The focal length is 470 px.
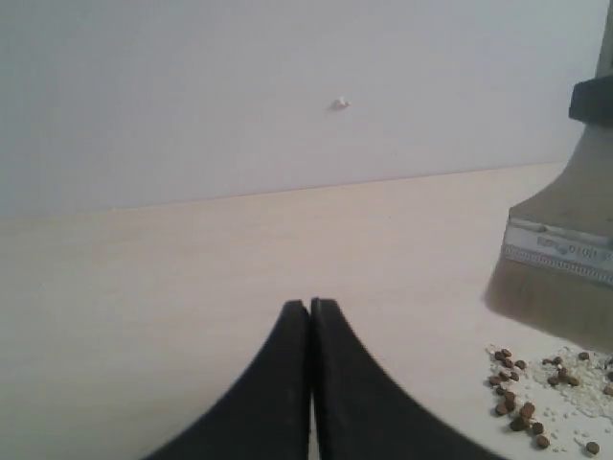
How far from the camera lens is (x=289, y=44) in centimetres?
61.9

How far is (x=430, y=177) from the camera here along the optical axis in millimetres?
736

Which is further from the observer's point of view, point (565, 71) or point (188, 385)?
point (565, 71)

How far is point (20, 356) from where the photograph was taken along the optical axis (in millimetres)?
434

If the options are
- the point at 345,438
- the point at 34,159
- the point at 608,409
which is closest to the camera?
the point at 345,438

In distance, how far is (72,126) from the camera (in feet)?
2.11

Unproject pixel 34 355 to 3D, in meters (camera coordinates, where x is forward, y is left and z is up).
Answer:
(0.433, 0.246, -0.133)

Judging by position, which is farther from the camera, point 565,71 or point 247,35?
point 565,71

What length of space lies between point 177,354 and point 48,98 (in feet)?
1.32

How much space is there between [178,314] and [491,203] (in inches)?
16.95

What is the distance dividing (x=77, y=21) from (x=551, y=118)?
2.185 feet

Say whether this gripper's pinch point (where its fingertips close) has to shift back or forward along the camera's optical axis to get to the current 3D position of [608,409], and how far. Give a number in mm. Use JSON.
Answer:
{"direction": "forward", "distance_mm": 220}

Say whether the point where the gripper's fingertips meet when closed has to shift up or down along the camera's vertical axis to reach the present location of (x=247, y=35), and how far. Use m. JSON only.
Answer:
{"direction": "up", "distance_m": 0.253}

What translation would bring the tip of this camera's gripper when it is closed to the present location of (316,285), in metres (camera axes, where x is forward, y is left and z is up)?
(0.380, -0.011, -0.049)

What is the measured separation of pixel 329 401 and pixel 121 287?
1.622ft

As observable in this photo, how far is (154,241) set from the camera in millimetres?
609

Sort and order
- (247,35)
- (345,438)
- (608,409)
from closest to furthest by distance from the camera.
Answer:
(345,438) < (608,409) < (247,35)

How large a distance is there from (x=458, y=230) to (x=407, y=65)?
23.8 cm

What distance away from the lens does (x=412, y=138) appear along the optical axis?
0.70 m

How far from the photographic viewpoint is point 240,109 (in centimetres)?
65.5

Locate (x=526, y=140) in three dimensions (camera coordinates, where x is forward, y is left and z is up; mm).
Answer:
(727, -339, 105)

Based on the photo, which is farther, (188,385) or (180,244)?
(180,244)

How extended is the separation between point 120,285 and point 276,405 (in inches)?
19.67

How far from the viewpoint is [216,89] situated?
2.092ft

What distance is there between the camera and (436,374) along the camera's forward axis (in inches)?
14.97

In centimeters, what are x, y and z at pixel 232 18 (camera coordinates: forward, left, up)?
(59.6, 9.1, 23.9)

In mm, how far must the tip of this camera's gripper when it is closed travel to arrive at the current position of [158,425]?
290
